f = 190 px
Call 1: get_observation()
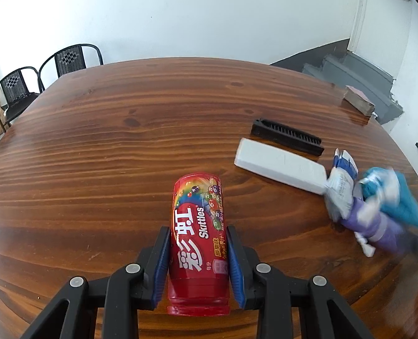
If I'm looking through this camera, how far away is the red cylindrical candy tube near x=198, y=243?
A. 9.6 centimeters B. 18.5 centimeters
A
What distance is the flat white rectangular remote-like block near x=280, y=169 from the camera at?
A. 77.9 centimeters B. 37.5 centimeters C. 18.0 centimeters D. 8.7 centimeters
C
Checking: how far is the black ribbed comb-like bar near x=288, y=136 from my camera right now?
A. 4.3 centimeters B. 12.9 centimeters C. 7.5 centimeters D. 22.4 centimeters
D
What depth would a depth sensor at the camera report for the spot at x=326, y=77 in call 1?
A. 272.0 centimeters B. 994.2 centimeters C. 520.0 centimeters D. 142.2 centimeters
D
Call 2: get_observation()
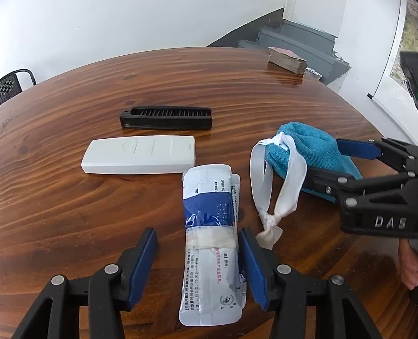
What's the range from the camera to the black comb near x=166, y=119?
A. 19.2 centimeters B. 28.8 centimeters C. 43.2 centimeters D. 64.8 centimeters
A
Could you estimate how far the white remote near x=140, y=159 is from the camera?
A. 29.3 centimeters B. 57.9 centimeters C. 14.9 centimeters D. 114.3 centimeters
C
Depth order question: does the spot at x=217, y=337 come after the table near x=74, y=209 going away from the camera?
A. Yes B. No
B
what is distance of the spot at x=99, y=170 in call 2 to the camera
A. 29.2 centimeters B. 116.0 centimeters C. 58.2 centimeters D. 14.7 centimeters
D
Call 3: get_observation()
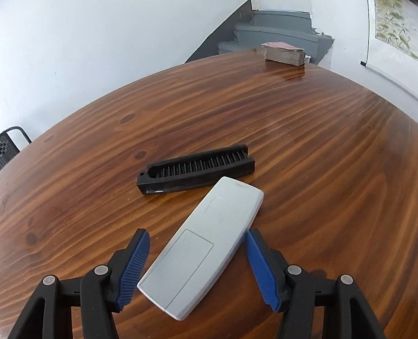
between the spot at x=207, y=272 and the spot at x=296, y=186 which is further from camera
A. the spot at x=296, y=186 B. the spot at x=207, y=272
A
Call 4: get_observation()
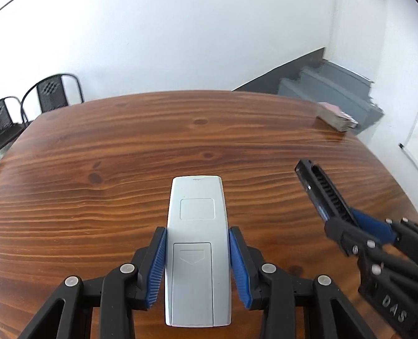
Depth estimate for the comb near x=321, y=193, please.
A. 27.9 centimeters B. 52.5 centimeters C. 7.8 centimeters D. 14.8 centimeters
D
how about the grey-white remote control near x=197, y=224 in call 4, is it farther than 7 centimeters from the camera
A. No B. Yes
B
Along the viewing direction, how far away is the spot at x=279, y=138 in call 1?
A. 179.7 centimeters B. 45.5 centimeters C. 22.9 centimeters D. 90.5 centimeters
C
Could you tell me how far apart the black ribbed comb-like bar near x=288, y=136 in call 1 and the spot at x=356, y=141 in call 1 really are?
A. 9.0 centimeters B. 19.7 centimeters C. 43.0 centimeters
B
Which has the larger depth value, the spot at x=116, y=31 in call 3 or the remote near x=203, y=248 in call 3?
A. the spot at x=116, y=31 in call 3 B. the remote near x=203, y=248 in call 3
A
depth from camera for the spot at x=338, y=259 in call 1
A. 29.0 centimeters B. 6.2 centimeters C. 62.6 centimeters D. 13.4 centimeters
D
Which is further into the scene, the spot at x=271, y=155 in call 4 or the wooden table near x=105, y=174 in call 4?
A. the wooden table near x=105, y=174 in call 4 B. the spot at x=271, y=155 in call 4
B
